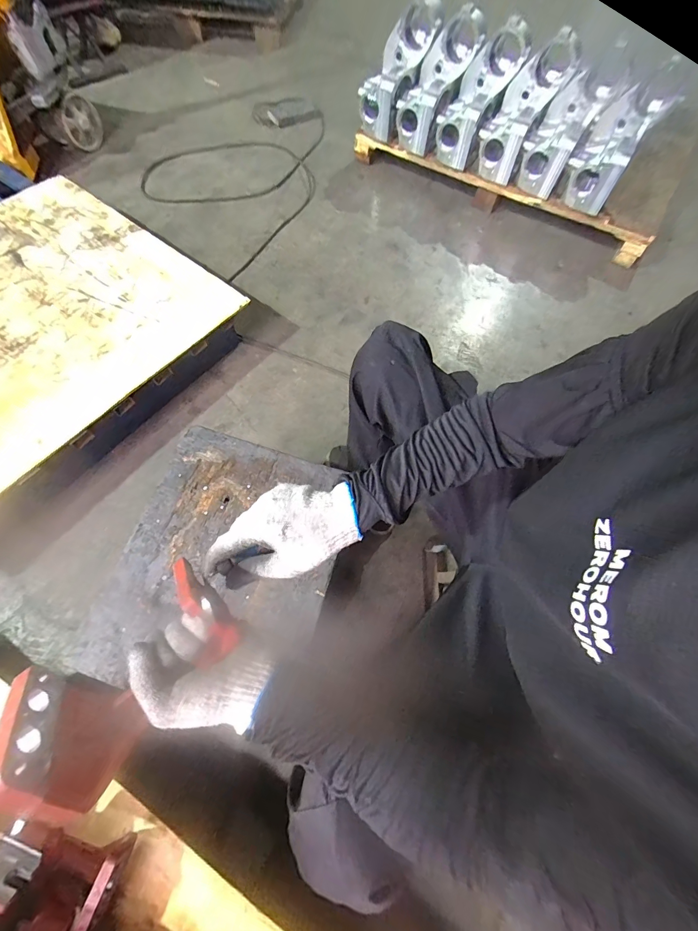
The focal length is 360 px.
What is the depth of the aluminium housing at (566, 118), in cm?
118.5
